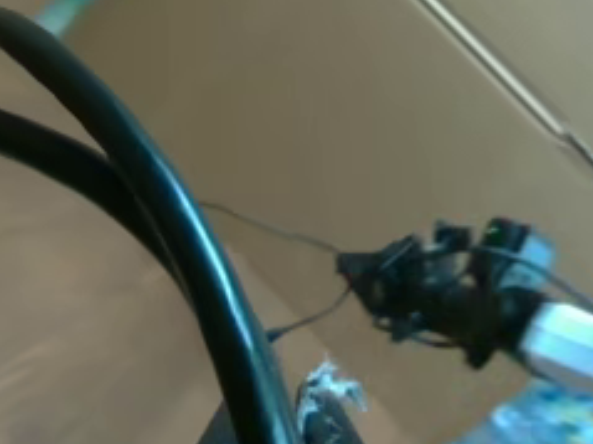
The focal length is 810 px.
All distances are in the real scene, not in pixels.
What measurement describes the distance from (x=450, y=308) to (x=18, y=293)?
1.358 feet

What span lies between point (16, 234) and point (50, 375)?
17.4 centimetres

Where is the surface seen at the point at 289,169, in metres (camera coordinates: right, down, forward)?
(-0.011, -0.074, 1.121)

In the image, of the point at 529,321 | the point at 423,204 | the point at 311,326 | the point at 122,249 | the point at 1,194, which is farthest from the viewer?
the point at 311,326

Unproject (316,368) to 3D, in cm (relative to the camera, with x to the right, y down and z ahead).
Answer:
(2.6, 19.5, 111.1)

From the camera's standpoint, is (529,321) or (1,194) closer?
(529,321)

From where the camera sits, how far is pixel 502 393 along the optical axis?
3.663ft

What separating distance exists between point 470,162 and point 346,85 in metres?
0.192

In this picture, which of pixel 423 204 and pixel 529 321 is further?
pixel 423 204

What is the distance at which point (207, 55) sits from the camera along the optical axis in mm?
1115

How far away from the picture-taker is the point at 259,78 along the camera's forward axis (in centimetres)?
110.0

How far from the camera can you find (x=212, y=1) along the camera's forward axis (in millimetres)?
1092

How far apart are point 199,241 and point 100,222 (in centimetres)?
91.1

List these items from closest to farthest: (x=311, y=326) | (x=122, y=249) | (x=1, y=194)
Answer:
(x=1, y=194) < (x=122, y=249) < (x=311, y=326)

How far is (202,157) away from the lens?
115.6cm

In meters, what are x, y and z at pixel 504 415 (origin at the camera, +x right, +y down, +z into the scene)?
(0.282, 0.260, 1.124)

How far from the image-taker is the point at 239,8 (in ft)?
3.557

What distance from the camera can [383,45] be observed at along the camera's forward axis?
3.413 feet

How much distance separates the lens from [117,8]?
1.139 meters

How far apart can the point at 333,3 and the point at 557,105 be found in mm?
314

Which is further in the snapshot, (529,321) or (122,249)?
(122,249)

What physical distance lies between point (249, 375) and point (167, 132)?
3.627 ft

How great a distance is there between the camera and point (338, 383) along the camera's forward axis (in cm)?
113.7
